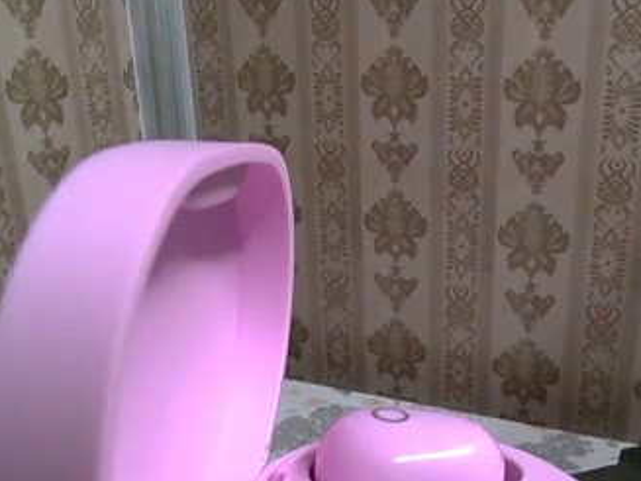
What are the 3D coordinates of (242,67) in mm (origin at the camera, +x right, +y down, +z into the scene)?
(-77, -173, 815)

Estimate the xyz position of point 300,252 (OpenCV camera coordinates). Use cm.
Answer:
(-2.0, 1.4, 83.7)

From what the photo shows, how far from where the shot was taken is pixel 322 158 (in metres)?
0.795

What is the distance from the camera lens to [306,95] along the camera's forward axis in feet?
2.579

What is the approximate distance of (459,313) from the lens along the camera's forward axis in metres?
0.759

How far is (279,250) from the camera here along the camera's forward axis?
113 millimetres

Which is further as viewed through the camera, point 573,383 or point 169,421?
point 573,383

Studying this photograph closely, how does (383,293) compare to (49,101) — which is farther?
(383,293)

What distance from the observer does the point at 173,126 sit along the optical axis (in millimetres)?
852

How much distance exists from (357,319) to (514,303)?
177mm

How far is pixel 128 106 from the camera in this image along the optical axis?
83.4 centimetres

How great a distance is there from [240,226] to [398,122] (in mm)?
651

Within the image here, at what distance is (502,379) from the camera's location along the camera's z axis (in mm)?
753

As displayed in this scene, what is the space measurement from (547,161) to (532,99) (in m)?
0.057

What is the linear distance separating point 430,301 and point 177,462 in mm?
690

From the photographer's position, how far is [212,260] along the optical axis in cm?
10.4

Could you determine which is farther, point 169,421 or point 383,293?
point 383,293
